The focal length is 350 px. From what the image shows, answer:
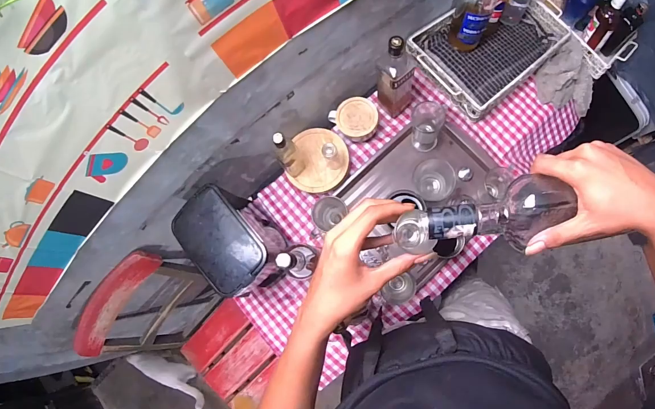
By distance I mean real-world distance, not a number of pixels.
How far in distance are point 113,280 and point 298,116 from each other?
23.83 inches

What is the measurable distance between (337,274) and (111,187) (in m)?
0.431

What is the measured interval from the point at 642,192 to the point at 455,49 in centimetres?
71.9

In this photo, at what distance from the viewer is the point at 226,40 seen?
454mm

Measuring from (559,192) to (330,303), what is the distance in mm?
266

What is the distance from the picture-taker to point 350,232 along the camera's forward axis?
1.154ft

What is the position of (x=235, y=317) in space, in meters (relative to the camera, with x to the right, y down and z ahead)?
(-0.330, 0.393, 1.149)

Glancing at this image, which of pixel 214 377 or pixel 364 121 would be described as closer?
pixel 364 121

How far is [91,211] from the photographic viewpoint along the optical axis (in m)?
0.532

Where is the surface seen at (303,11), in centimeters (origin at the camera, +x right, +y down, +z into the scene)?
(-4.9, -30.5, 50.2)

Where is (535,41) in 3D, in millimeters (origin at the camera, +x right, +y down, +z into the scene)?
(583, -464, 792)

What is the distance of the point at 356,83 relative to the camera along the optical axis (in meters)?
0.816

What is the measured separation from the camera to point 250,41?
0.491 m

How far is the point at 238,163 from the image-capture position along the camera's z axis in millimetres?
788

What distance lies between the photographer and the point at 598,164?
0.253 metres

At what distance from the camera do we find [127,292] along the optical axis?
31.22 inches

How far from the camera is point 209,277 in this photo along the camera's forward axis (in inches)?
24.84

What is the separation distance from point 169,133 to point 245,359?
86.0cm

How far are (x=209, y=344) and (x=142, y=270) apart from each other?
0.511 meters

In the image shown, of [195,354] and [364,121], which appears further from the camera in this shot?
[195,354]
